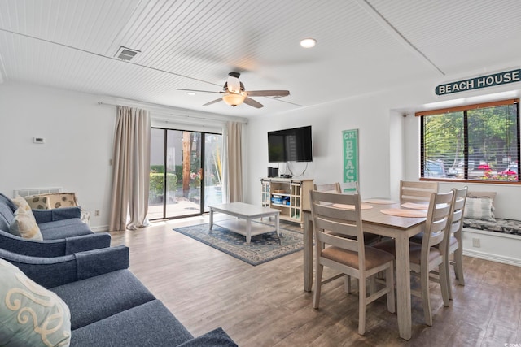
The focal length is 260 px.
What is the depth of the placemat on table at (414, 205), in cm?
266.7
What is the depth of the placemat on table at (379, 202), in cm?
301.2
